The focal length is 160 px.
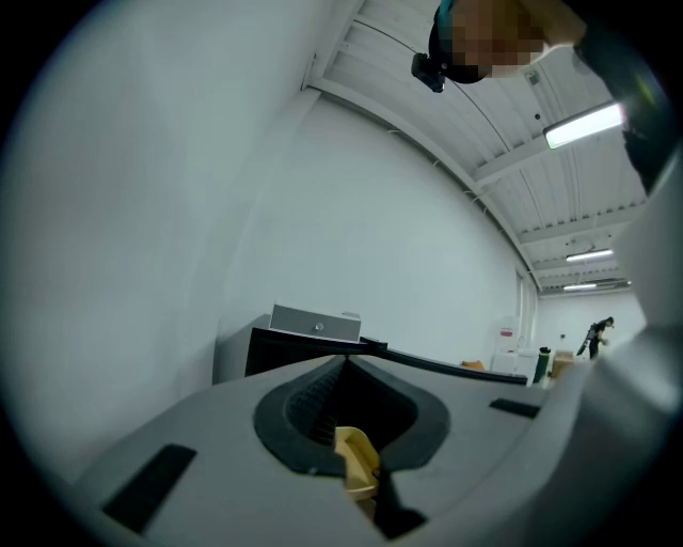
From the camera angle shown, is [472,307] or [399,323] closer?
[399,323]

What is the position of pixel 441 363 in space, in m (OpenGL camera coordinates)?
(0.241, -0.220, -0.325)

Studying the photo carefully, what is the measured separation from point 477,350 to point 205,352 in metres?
2.186

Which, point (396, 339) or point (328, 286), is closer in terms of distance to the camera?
point (328, 286)

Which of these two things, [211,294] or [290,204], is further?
[290,204]

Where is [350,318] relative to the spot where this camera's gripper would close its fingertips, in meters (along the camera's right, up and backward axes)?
(0.015, -0.071, -0.321)

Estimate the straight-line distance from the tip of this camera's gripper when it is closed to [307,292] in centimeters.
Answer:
66.9

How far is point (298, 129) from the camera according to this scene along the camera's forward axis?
835 millimetres

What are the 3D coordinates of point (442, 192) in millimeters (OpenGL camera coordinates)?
(970, 782, -1317)

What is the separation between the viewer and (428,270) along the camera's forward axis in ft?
3.569

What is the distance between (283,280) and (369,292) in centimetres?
46.2

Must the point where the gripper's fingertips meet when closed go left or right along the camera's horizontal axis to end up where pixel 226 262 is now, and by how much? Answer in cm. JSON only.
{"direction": "left", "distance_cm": 49.5}

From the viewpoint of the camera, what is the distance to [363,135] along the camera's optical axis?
1.041 m

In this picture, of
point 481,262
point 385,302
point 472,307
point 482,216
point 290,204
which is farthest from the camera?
point 482,216

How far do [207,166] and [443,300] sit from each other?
1562 millimetres

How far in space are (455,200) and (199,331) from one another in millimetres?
2214

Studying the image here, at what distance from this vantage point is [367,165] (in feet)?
3.289

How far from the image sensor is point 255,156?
2.242 feet

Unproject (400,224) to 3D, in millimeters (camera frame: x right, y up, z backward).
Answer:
(399, 331, -1035)

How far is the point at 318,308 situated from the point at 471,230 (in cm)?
178.3

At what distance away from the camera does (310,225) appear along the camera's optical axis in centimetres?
79.4

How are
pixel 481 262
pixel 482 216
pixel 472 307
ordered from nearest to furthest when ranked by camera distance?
pixel 472 307, pixel 481 262, pixel 482 216

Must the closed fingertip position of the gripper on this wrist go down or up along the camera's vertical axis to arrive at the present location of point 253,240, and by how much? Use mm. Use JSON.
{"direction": "up", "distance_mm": 203}

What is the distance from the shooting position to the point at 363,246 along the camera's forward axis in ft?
2.955

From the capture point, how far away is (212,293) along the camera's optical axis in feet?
1.819

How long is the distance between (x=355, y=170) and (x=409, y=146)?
0.817m

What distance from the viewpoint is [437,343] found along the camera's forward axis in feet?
3.468
